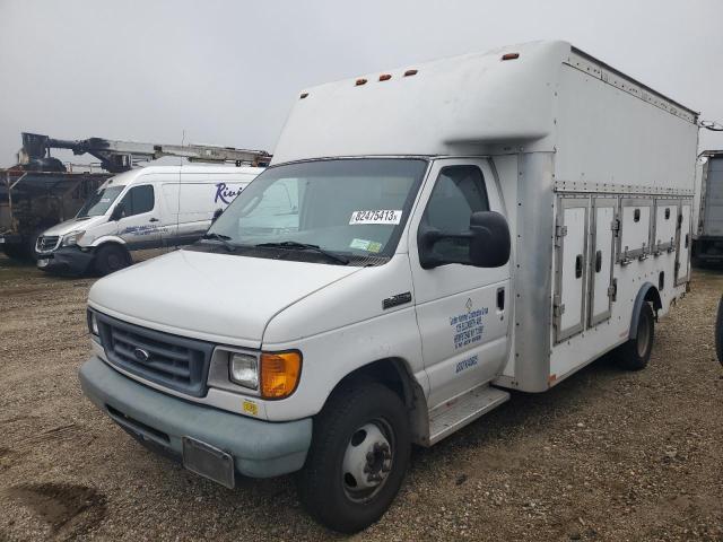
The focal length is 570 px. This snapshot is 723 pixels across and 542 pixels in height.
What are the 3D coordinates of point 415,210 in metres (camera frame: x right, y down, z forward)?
(0.33, -0.37, 3.47)

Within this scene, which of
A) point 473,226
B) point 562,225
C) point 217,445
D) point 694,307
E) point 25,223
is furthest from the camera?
point 25,223

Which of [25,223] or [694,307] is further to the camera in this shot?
[25,223]

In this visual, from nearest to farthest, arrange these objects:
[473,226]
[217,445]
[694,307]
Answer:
[217,445] → [473,226] → [694,307]

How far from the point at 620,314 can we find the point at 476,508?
2889mm

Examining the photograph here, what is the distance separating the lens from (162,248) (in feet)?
49.9

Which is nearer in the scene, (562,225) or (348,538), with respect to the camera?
(348,538)

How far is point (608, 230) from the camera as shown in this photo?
506cm

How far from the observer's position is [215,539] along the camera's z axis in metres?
3.22

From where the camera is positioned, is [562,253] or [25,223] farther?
[25,223]

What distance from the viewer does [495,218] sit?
127 inches

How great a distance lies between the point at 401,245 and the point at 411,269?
0.15 metres

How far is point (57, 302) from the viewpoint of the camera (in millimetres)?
10461

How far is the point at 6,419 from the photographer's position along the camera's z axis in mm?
4961

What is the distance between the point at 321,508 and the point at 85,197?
15.4 metres

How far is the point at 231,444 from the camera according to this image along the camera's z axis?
2717 mm

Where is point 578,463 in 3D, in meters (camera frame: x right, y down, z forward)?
(1.56, 1.39, 4.07)

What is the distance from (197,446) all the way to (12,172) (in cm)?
1501

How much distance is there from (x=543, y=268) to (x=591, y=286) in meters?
1.02

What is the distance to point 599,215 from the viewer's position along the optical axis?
16.0ft

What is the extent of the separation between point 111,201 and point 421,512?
1215cm

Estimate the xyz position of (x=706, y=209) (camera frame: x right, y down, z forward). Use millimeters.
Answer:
(8760, -1563, 14352)

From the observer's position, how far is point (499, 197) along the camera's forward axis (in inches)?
163
